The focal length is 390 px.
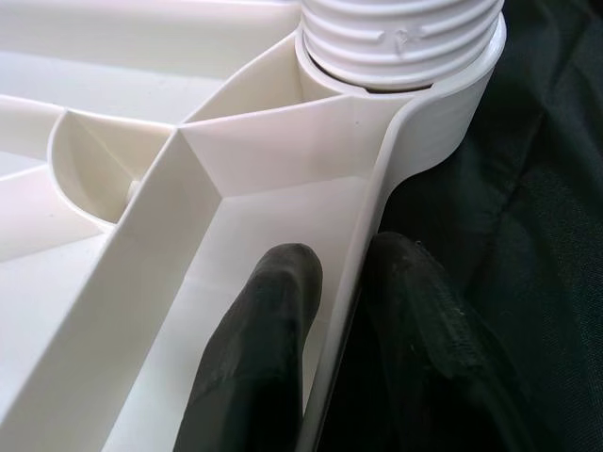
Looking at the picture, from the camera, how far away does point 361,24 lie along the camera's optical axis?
0.308 feet

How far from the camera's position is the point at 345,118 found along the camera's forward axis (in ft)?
0.373

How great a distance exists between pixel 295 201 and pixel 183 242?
4.1cm

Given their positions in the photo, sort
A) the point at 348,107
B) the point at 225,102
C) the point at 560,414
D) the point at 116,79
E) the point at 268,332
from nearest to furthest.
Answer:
1. the point at 268,332
2. the point at 560,414
3. the point at 348,107
4. the point at 225,102
5. the point at 116,79

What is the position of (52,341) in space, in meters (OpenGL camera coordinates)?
(-0.059, -0.027, -0.088)

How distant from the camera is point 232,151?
0.126 meters

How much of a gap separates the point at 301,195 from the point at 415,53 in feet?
0.199

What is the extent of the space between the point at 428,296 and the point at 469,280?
0.049 m

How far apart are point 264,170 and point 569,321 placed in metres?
0.099

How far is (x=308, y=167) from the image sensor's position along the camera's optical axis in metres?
0.133

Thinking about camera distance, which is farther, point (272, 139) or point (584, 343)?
point (272, 139)

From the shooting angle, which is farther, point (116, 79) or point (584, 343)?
point (116, 79)

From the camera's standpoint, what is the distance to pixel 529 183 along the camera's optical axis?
0.121 metres

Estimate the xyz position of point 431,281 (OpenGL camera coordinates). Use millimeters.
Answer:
(23, -10, -70)

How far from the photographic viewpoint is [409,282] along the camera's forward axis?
0.070 meters

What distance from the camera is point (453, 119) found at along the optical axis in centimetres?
10.8

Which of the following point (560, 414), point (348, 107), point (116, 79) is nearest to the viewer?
point (560, 414)

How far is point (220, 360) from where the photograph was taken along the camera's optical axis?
61mm

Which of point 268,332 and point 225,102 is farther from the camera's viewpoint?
point 225,102

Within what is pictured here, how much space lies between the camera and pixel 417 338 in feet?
0.202

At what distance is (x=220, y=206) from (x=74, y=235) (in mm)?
57

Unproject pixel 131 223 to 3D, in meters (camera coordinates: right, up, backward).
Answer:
(-0.050, 0.000, -0.110)

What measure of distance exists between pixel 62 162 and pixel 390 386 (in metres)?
0.123
